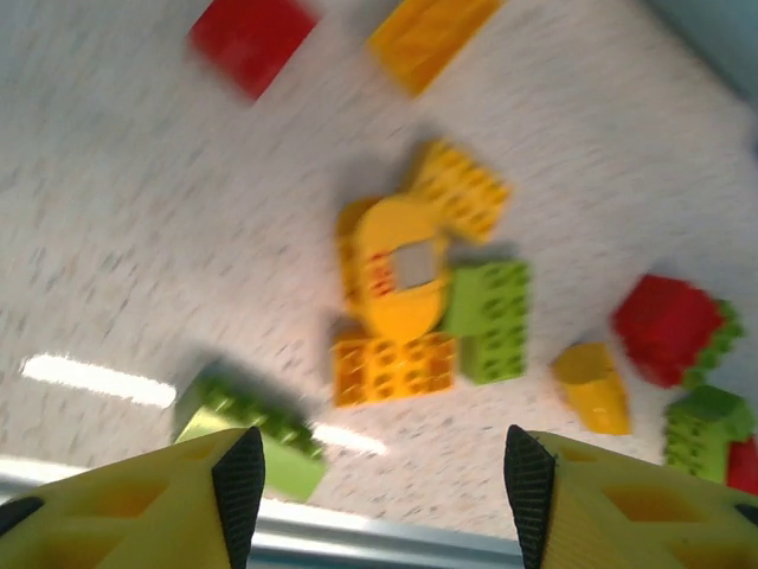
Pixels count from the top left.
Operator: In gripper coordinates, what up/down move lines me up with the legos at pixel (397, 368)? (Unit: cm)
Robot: Down by 6.1 centimeters.
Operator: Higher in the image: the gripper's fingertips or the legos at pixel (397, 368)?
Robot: The legos at pixel (397, 368).
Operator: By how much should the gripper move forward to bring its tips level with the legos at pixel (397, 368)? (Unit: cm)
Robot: About 10.9 centimeters.
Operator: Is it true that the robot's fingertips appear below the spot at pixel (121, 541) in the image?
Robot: No.
